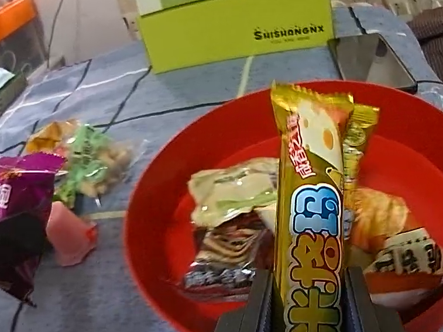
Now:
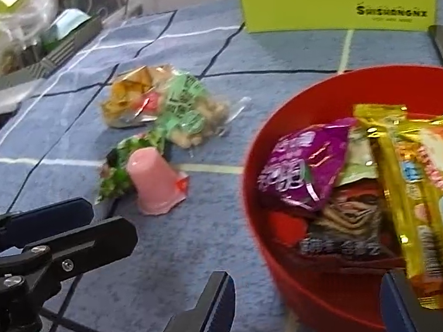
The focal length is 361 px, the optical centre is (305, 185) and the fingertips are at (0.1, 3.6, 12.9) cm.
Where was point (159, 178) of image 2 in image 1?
[70, 230]
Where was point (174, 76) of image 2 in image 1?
[79, 128]
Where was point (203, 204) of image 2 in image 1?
[111, 249]
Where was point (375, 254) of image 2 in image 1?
[254, 278]
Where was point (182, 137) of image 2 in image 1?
[89, 187]
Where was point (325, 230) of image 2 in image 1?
[206, 262]
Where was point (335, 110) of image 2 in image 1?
[226, 139]
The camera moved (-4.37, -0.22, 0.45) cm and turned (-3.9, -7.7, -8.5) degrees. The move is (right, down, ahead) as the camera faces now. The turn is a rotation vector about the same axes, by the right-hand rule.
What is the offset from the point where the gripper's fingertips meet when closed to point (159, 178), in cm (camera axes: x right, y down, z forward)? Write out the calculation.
Match in image 1: (70, 230)
Lens distortion: too large to triangulate
Estimated depth ≈ 25.2 cm
Right of the camera ≈ -10.9 cm
Down from the camera ≈ -0.5 cm
Offset = (right, down, depth) − fingertips = (-10.9, -0.5, 25.2) − (0.1, 3.6, 12.9) = (-11.0, -4.1, 12.3) cm
Would closing now pinch that exact spot? no
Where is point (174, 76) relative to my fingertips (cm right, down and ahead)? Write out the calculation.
Match in image 1: (79, 128)
Lens distortion: too large to triangulate
Estimated depth ≈ 29.9 cm
Right of the camera ≈ -11.8 cm
Down from the camera ≈ -9.8 cm
Offset = (right, down, depth) − fingertips = (-11.8, -9.8, 29.9) − (0.1, 3.6, 12.9) = (-11.9, -13.4, 17.0) cm
Would closing now pinch that exact spot? no
